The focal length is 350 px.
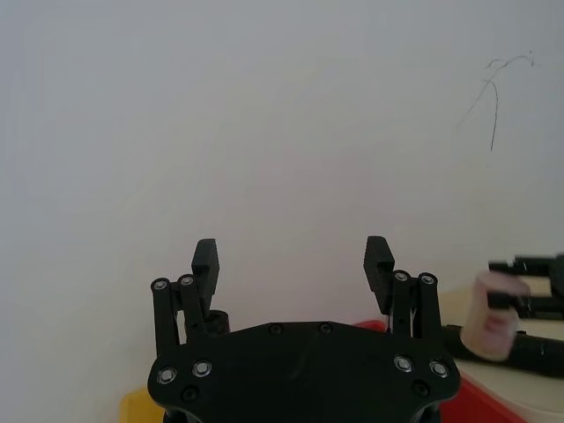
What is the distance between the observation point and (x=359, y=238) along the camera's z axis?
1.640ft

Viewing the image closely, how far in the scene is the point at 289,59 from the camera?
1.360 feet

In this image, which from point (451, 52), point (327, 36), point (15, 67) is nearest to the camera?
point (15, 67)

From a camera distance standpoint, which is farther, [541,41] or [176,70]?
[541,41]

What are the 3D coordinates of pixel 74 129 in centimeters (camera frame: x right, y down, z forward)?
(-20.7, -8.4, 34.3)

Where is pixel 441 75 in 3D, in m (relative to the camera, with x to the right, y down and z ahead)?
(0.236, -0.202, 0.505)

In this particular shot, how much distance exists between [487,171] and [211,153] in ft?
1.52

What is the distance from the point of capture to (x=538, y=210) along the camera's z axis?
2.133 feet

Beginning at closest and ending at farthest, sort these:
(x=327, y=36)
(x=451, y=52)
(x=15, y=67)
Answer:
(x=15, y=67) → (x=327, y=36) → (x=451, y=52)

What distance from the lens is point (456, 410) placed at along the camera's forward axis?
402 mm

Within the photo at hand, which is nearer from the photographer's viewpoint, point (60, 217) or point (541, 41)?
point (60, 217)

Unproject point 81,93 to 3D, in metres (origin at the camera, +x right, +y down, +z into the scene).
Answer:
(-0.198, -0.118, 0.341)

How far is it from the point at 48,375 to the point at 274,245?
291 millimetres

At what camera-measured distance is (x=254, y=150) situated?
0.42 metres

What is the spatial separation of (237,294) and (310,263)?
4.23 inches

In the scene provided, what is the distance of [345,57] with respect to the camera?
441 mm

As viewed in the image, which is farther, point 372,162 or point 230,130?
point 372,162

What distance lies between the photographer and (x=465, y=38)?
50.8 cm

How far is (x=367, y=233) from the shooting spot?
1.655 feet

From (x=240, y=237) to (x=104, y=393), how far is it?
0.24m

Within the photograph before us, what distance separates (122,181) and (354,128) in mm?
296

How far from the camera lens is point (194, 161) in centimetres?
39.3

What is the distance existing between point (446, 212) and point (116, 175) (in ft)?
1.60
